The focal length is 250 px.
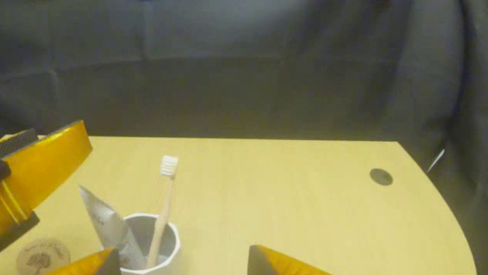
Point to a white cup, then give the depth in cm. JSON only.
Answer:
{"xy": [168, 274], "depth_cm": 19.0}

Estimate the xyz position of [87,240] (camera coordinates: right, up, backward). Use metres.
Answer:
(-0.211, -0.167, -0.270)

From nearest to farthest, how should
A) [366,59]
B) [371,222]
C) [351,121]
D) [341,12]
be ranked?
1. [371,222]
2. [341,12]
3. [366,59]
4. [351,121]

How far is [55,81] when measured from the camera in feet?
1.791

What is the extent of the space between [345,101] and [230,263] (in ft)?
1.644

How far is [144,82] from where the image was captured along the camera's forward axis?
564 millimetres

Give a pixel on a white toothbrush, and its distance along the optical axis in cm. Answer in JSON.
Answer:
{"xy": [161, 227], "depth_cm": 21.7}

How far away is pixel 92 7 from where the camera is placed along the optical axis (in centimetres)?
46.9

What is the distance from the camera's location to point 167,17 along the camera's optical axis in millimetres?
495

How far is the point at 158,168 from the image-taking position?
0.439 meters

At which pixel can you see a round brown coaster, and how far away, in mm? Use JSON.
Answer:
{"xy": [41, 257], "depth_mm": 217}

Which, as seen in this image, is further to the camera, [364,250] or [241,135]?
[241,135]

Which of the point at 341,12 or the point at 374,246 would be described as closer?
the point at 374,246

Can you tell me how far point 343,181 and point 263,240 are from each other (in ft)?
0.701

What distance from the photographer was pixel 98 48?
51.9 centimetres

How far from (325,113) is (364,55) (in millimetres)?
199

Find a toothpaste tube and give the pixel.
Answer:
(105, 217)

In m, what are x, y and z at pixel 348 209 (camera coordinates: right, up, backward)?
(0.183, -0.131, -0.377)

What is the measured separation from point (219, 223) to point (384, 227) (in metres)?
0.275

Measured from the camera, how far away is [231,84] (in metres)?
0.569

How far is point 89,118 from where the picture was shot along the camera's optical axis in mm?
602

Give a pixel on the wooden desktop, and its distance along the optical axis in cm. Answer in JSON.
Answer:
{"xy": [308, 212], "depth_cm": 37.3}
